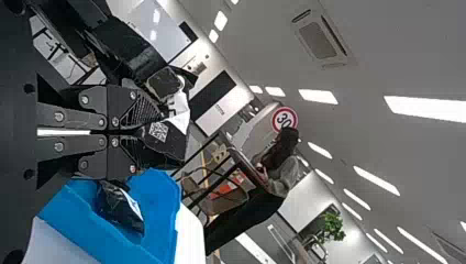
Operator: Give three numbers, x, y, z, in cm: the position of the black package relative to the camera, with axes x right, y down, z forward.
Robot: (-22.1, 14.0, 44.1)
